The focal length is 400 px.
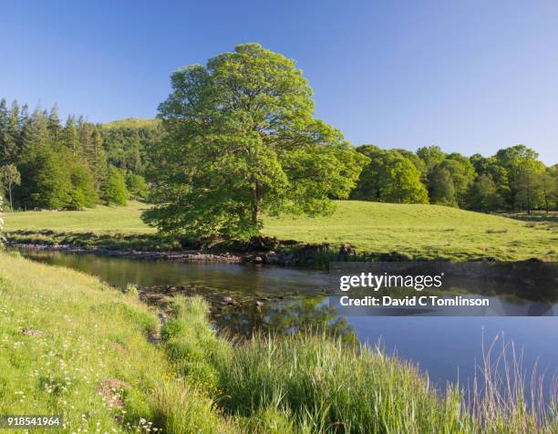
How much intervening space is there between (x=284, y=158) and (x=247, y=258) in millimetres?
8085

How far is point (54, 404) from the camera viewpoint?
6.16m

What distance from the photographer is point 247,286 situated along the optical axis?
20500 millimetres

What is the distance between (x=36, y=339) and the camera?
841 cm

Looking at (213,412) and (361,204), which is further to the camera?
(361,204)

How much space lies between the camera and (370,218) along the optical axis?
183 ft

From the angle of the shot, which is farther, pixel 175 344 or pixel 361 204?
pixel 361 204

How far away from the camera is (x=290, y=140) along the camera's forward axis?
31.7 m

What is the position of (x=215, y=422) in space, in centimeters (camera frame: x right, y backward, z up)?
(-103, -640, -333)

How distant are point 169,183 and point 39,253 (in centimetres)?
1514

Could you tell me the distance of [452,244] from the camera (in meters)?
27.9

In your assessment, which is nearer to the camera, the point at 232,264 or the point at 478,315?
the point at 478,315

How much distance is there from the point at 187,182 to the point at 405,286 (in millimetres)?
18630

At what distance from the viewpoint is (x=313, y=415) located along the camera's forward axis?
7.04 m

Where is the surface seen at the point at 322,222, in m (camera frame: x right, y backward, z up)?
(5.69, -51.94, -0.78)

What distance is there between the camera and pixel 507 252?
24.0 metres

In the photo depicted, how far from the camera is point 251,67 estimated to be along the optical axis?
95.5ft

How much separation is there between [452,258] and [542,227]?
2387cm

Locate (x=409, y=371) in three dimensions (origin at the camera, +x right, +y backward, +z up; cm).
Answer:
(257, -777, -304)

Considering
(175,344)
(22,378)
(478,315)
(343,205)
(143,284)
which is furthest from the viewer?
(343,205)

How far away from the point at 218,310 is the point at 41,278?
7943mm

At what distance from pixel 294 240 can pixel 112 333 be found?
24537 millimetres

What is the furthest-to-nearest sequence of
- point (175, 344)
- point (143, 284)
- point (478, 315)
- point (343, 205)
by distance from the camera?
point (343, 205) → point (143, 284) → point (478, 315) → point (175, 344)
